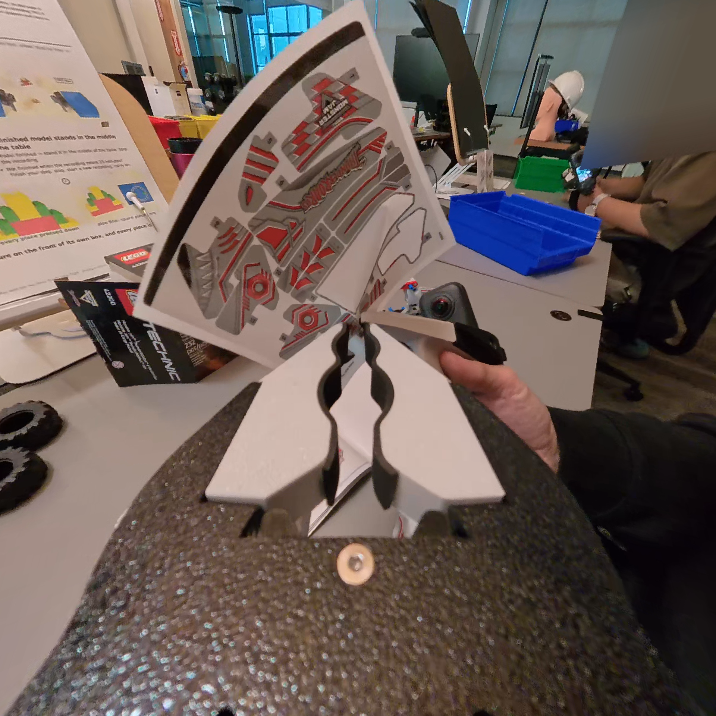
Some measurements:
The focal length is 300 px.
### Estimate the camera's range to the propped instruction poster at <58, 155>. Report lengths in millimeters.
334 millimeters.

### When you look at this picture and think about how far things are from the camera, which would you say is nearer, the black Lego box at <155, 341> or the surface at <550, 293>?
The black Lego box at <155, 341>.

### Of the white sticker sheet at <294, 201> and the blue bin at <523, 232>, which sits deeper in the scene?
The blue bin.

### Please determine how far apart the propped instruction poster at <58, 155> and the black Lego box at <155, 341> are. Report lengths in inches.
9.2 inches.

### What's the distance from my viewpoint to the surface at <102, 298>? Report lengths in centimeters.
29.8 centimeters.

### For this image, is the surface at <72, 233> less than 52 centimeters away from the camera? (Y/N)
Y.

